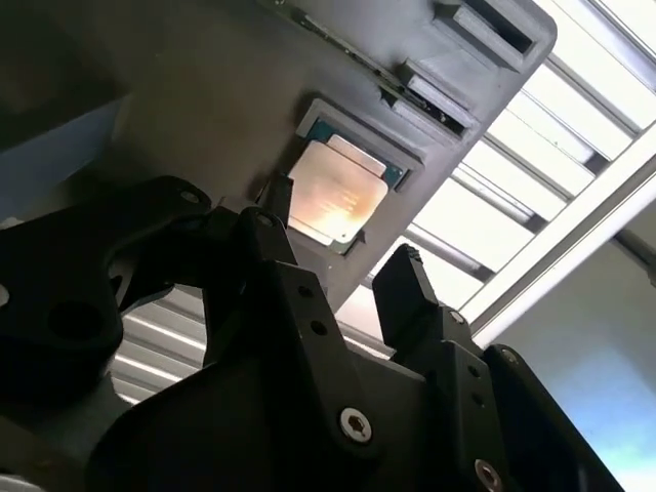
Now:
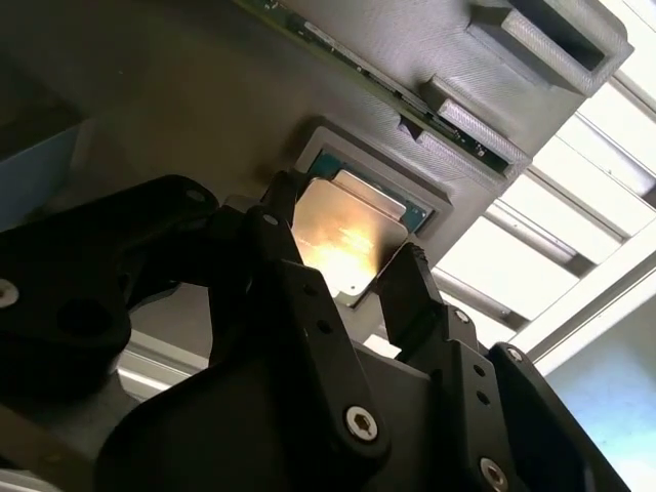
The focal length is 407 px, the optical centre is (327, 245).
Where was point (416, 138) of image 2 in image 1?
[392, 107]
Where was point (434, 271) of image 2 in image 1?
[411, 229]
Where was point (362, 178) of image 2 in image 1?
[350, 142]
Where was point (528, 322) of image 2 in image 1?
[494, 274]
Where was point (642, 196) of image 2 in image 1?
[584, 164]
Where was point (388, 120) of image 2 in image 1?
[372, 95]
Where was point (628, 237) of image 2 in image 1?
[573, 197]
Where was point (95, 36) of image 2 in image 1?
[138, 25]
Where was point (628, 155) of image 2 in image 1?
[568, 126]
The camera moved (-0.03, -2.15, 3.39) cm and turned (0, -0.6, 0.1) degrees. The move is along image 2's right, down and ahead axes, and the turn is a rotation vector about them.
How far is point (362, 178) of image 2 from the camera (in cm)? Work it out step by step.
In image 1: (350, 142)
Lens distortion: small
Without the rotation = (350, 142) rotated by (0, 0.6, -0.1) degrees = (354, 142)
Parallax in y = 142 - 178 = -36 px
Pixels from centre = 142 - 245 = -103 px
Depth = (focal length × move down - pixels from centre × move ahead) / parallax = (407 × (-2.15) - (-103) × 3.39) / (-36) = (-875.05 - (-349.17)) / (-36) = -525.88 / (-36) = 14.6 cm
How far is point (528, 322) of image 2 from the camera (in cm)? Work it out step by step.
In image 1: (494, 274)
Lens distortion: small
Without the rotation = (494, 274) rotated by (0, 0.6, -0.1) degrees = (499, 274)
Parallax in y = 274 - 322 = -48 px
Pixels from centre = 274 - 245 = 29 px
Depth = (focal length × move down - pixels from centre × move ahead) / parallax = (407 × (-2.15) - 29 × 3.39) / (-48) = (-875.05 - 98.31) / (-48) = -973.36 / (-48) = 20.3 cm
